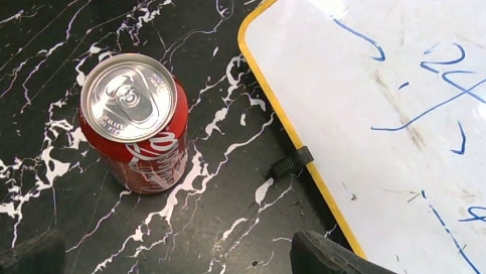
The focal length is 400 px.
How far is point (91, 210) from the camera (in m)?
0.322
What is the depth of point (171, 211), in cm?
32.4
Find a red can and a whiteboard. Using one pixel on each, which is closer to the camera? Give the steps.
Red can: at (133, 114), depth ≈ 21.9 cm
Whiteboard: at (383, 55), depth ≈ 27.6 cm
Depths: 21.9 < 27.6
Closer: red can
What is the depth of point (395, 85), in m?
0.274
